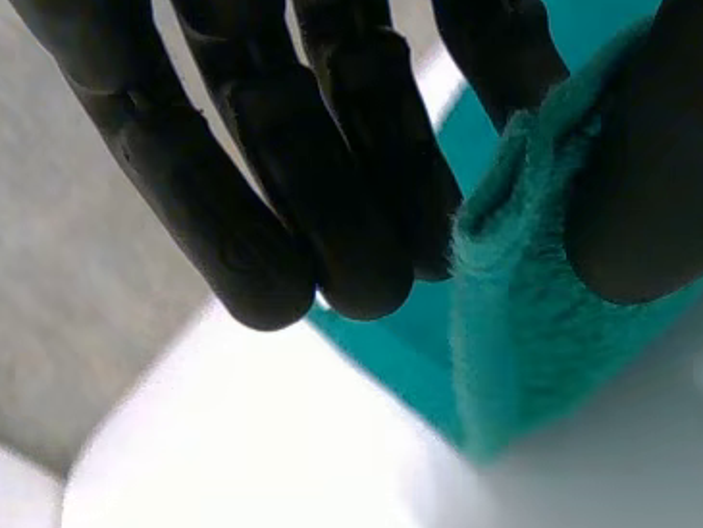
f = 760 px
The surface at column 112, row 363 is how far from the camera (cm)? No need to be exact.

59

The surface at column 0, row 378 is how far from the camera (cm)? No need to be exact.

57

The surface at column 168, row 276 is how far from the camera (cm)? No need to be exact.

58

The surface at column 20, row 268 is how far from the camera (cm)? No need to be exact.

55

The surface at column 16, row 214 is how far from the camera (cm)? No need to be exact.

53

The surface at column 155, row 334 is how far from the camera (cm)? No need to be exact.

59

